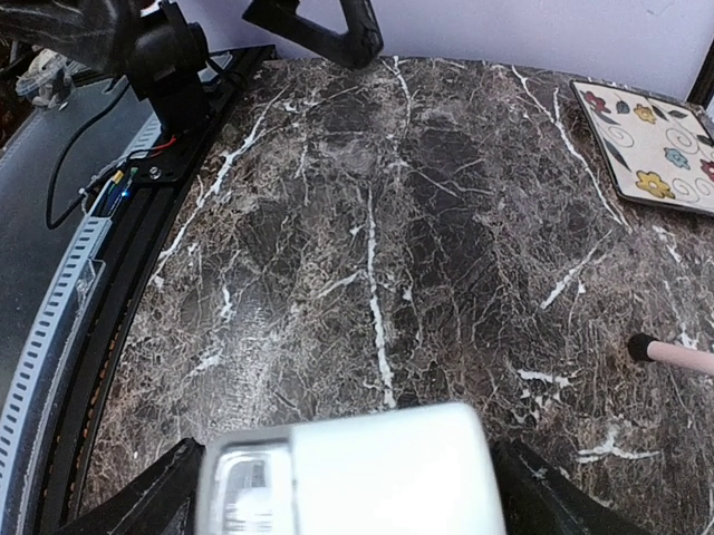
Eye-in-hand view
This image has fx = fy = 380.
**Question:** Which has the larger distance to the camera, the spot at (222, 240) or the spot at (245, 352)? Tell me briefly.
**Answer:** The farther one is the spot at (222, 240).

**Question:** What's the distance to the spot at (567, 315) from the camera position? Tell me briefly.
**Answer:** It's roughly 9.8 inches from the lens.

**Question:** Distance from camera: which is greater, the spot at (20, 260) or the spot at (117, 310)? Tell me briefly.
**Answer:** The spot at (20, 260) is more distant.

**Question:** How long would a straight line from the spot at (222, 240) to the spot at (379, 278) be? Tell me briefly.
**Answer:** About 5.5 inches, straight-line.

**Question:** How far away from the viewer does the spot at (379, 278) sit? Tell me briefly.
**Answer:** Depth: 11.2 inches.

**Question:** How long would a straight line from the spot at (567, 315) to the spot at (20, 260) be? Tell me briefly.
**Answer:** Close to 21.7 inches.

**Question:** If I'm looking through this camera, how far away is the spot at (233, 163)? Tell me briefly.
**Answer:** Maybe 14.6 inches.

